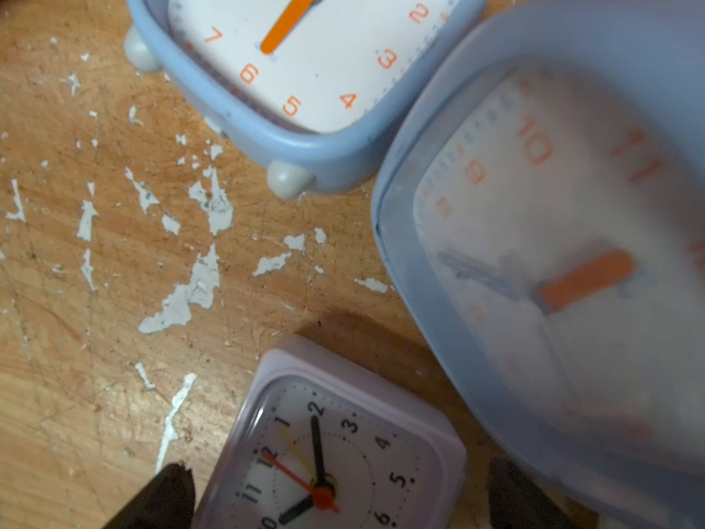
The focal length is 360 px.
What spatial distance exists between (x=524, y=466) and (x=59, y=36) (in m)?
0.218

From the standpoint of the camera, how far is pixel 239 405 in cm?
12.6

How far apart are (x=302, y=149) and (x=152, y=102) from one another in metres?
0.081

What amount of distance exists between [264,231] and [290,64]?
52 mm

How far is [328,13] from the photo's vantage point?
112 millimetres

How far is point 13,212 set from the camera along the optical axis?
0.133m

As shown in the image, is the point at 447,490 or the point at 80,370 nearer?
the point at 447,490

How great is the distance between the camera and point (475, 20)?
0.332ft

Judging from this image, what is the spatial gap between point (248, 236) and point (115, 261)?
0.051 metres

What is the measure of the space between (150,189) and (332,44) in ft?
0.268

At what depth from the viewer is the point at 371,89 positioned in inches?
4.34

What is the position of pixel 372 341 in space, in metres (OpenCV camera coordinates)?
(0.007, 0.026, 0.128)

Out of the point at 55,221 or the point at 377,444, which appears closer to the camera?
the point at 377,444

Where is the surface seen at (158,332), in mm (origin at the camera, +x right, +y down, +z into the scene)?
(-71, 23, 128)

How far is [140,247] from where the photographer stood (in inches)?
5.18

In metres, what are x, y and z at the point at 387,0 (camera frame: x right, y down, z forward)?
(0.010, -0.074, 0.112)

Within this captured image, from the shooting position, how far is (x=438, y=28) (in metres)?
0.111

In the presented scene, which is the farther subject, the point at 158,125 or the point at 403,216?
the point at 158,125

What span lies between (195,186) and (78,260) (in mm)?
51

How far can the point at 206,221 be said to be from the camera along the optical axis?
132mm

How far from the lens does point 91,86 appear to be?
13.8 cm
